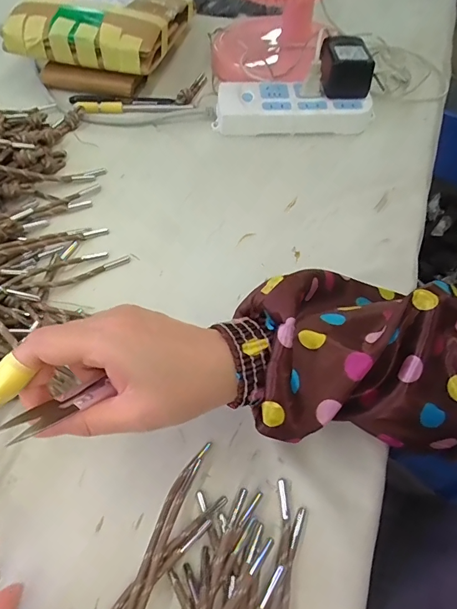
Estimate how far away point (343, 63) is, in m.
0.49
